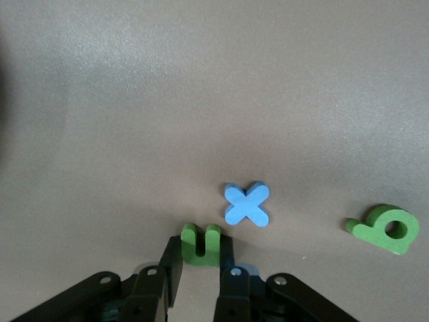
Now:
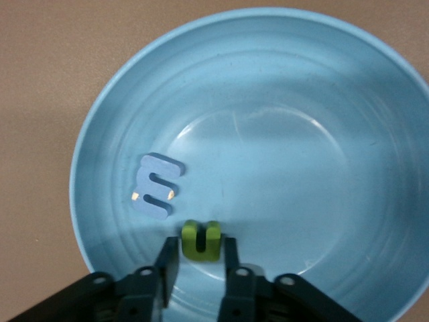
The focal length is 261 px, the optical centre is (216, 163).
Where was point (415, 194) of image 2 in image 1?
out of view
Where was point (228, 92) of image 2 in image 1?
out of view
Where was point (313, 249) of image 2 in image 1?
out of view
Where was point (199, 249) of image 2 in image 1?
moved
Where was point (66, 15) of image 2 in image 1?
out of view
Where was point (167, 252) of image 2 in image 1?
on the gripper
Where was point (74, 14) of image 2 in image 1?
out of view
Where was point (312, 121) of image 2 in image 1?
out of view
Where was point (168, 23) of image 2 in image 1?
out of view
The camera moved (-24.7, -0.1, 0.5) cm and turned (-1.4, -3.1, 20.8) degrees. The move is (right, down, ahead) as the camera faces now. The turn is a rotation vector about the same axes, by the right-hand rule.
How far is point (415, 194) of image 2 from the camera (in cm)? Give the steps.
In image 1: out of view, so can't triangulate
Depth by eye ≈ 13.7 cm
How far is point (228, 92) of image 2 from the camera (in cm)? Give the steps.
In image 1: out of view, so can't triangulate
Depth by eye ≈ 14.0 cm
